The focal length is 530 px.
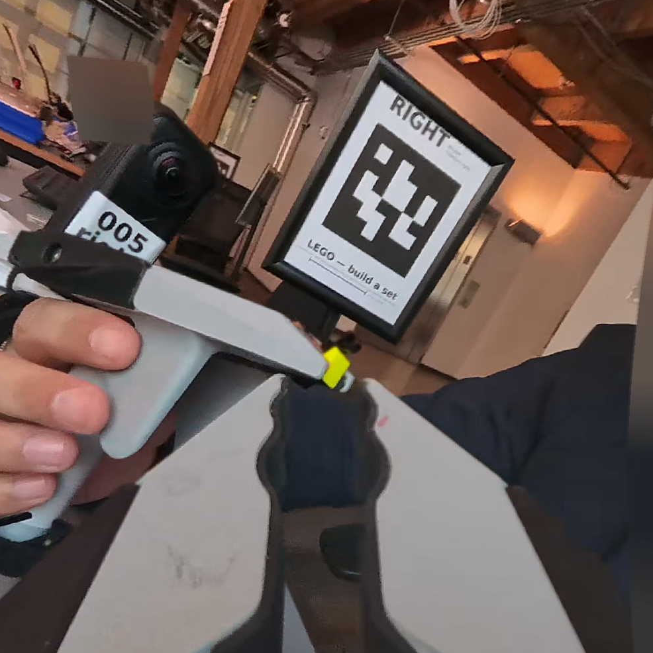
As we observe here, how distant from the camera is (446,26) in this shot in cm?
506.5

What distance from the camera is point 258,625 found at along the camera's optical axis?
0.064m

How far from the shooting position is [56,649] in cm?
6.0

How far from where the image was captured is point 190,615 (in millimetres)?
65

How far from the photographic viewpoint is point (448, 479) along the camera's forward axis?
9.2 cm

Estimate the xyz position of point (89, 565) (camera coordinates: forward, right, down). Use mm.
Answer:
(73, -35, 36)

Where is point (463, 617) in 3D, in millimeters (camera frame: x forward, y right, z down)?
(65, 18, 40)

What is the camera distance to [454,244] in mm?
845

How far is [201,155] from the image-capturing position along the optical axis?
264 millimetres

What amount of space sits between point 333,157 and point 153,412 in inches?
26.65

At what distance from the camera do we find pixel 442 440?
0.104 m
